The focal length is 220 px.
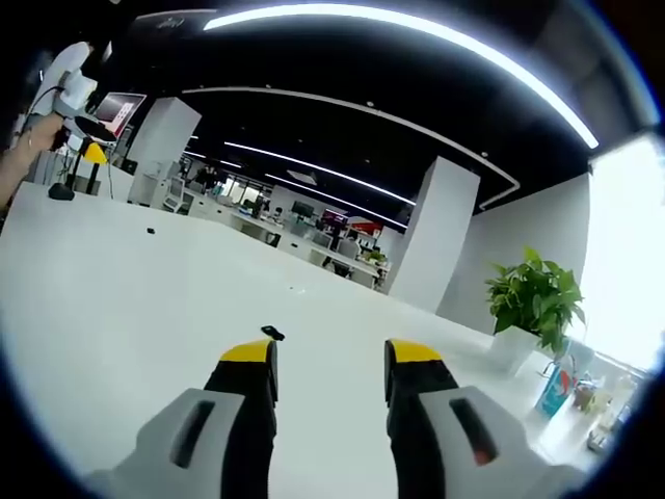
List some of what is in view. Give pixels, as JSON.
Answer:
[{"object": "potted green plant", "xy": [535, 301]}]

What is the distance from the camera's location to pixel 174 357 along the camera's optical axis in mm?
138

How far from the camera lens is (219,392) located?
0.057 meters

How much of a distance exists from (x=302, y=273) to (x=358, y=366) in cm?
51.4

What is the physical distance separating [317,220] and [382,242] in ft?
4.563

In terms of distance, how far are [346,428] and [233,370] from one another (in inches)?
5.60

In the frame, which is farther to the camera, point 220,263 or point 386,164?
point 386,164

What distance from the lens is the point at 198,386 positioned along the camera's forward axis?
12.6 centimetres

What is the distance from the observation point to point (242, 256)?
2.071ft

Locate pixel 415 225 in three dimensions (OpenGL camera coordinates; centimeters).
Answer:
(100.7, 28.7, -252.4)

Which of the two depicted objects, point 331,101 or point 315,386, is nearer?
point 315,386

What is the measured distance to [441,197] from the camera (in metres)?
2.375

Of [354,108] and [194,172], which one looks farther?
[194,172]

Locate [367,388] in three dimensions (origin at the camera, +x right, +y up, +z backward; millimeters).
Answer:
(42, -168, -223)

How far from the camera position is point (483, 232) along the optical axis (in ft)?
8.998

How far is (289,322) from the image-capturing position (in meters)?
0.334

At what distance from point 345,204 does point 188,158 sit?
402.9 centimetres

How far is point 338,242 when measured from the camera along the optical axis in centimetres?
436.3
